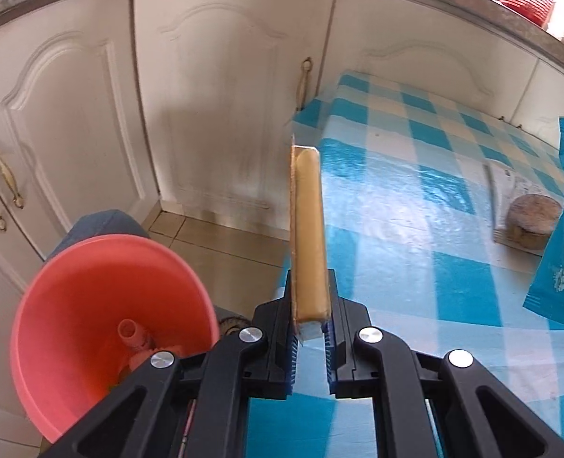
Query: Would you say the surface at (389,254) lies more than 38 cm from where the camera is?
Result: No
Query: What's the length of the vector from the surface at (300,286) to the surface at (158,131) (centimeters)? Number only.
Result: 71.3
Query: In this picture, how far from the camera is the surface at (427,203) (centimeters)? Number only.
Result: 22.3
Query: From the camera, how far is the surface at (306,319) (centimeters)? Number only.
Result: 6.9
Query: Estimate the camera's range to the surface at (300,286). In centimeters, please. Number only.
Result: 7.1
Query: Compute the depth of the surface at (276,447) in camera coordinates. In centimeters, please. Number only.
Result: 10.4
